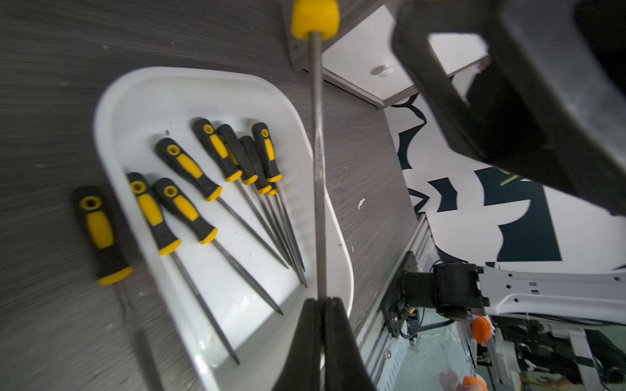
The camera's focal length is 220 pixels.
The surface at (392,85) has a depth from the camera of 19.8 inches.
From the surface at (439,183) to the surface at (273,110) it is 23.4 inches.
Looking through the camera, the surface at (454,193) is about 25.2 inches away.
As the crow flies, the surface at (565,305) to the surface at (168,198) is 19.6 inches.
Seen from the camera, the surface at (439,183) lies at a depth of 25.9 inches.
In this photo, of the surface at (565,305) and the surface at (168,198), the more distant one is the surface at (565,305).
Of the two, the surface at (273,110) and the surface at (409,157), the one nearest the camera is the surface at (273,110).
Taking depth into account, the surface at (454,193) and the surface at (392,85) are 13.9 inches apart.
